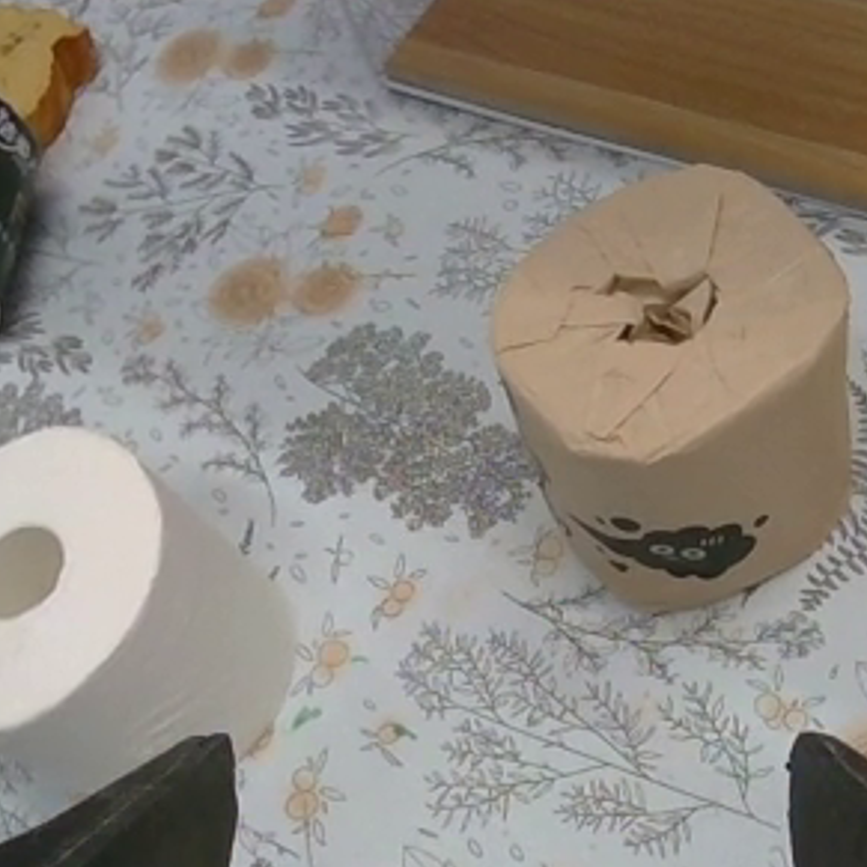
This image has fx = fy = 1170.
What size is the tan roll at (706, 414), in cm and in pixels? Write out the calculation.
Real size ~ 13.9 cm
Edges: (617, 192), (771, 576)
Size in pixels = sqrt((771 - 617)**2 + (576 - 192)**2) = 414 px
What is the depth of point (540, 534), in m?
0.456
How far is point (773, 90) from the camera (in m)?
0.497
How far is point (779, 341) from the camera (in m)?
0.335
